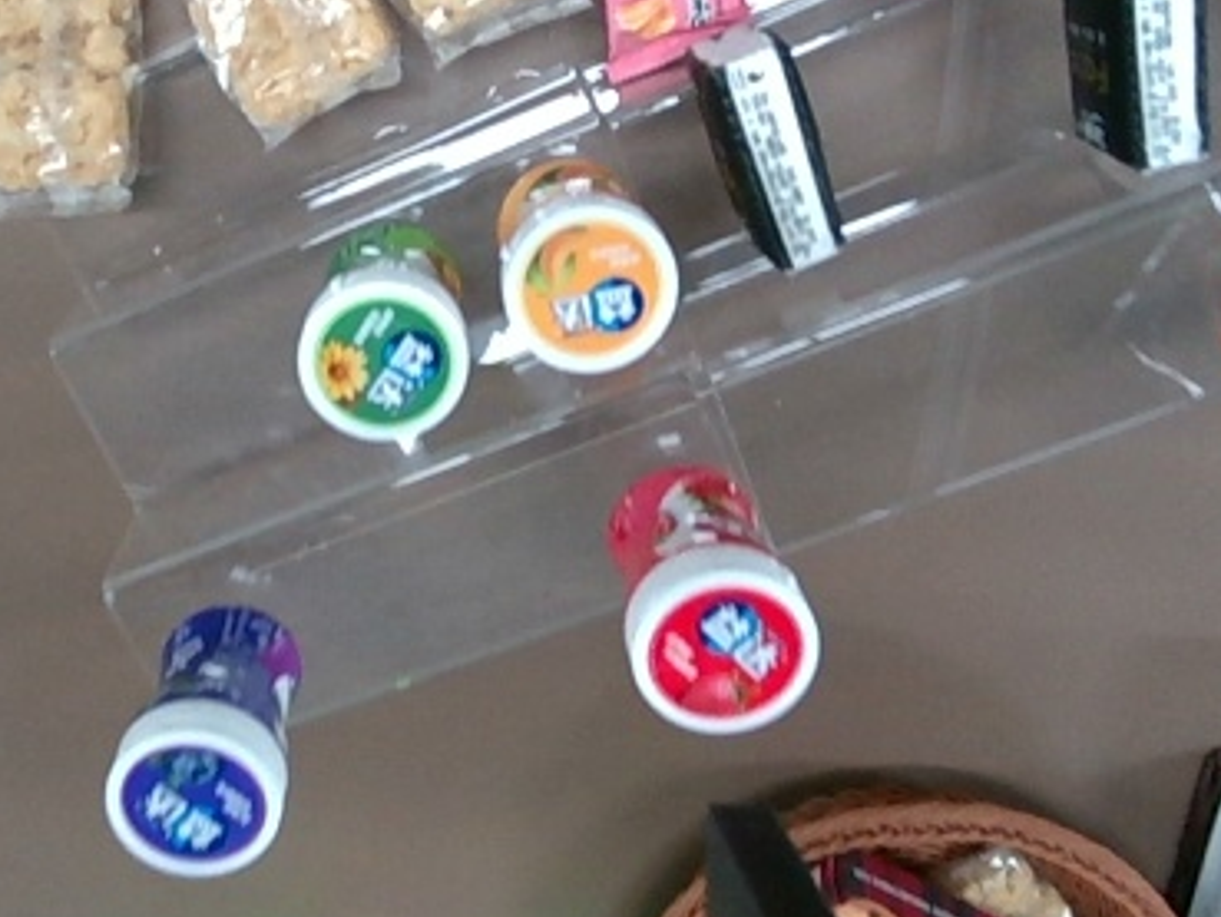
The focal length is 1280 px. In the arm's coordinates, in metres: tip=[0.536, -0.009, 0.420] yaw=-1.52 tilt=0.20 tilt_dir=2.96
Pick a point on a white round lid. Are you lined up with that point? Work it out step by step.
White round lid: pixel (385, 326)
Going straight down, the gripper lands at: (434, 280)
Offset right in the image ≈ -0.016 m
Offset up in the image ≈ -0.013 m
Image right, in the arm's axes = (cos(yaw), sin(yaw)) = (cos(-1.52), sin(-1.52)) = (0.051, -0.999)
Image up, in the arm's axes = (-sin(yaw), cos(yaw)) = (0.999, 0.051)
Move = offset right × image right + offset up × image up = -0.016 × (0.051, -0.999) + (-0.013) × (0.999, 0.051) = (-0.014, 0.015) m
Goal = tip + move = (0.536, -0.009) + (-0.014, 0.015) = (0.522, 0.006) m
Distance to move = √((-0.014)² + 0.015²) = 0.021 m
Lined up (within 0.02 m)? 0.021 ≥ 0.02, so no
